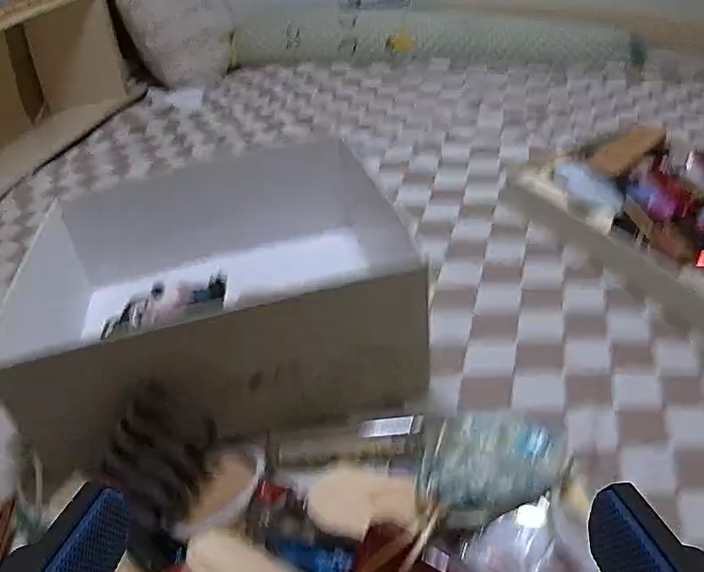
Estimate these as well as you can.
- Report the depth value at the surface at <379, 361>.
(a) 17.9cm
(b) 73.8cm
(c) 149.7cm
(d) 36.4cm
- (d)
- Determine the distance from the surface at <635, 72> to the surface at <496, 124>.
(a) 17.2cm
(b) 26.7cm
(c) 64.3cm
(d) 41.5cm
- (d)
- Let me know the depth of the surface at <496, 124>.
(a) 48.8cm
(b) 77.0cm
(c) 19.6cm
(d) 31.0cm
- (b)
